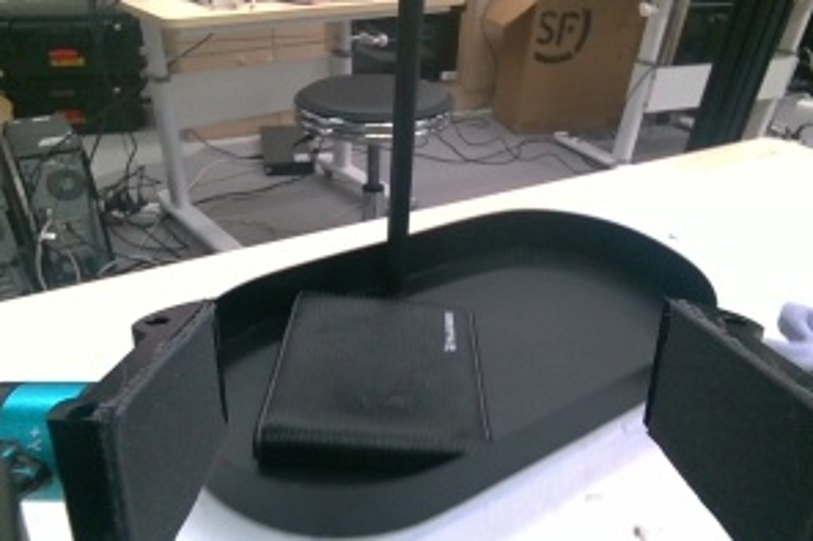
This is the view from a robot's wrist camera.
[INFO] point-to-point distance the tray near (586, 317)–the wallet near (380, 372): 14.2 cm
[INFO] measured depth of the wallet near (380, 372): 27.8 cm
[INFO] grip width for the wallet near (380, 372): 9.5 cm
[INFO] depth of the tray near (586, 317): 34.9 cm
